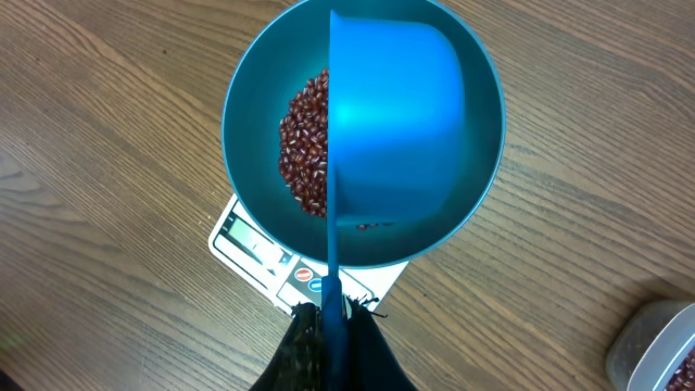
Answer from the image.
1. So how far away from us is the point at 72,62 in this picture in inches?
14.1
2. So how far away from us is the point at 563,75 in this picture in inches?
11.0
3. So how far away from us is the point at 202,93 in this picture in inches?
13.1
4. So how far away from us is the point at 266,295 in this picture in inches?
11.9
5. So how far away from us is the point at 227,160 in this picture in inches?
8.6
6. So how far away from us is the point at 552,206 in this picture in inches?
11.0
